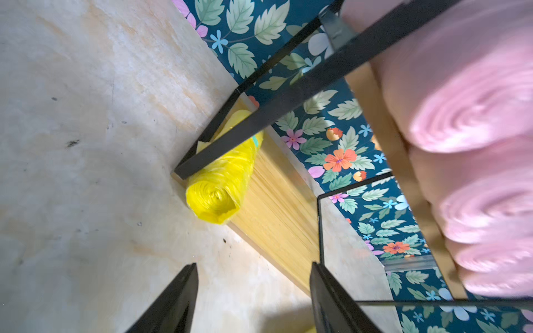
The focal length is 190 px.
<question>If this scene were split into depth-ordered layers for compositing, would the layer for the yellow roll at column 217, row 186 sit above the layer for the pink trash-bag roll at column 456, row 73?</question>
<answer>No</answer>
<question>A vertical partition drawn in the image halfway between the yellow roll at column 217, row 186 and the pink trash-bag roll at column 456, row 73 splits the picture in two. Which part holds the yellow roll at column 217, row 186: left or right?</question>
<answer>Left</answer>
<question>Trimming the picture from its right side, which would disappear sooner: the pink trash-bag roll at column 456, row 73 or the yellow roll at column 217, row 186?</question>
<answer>The pink trash-bag roll</answer>
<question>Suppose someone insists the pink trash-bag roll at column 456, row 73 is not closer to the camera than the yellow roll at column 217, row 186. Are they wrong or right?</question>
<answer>Wrong</answer>
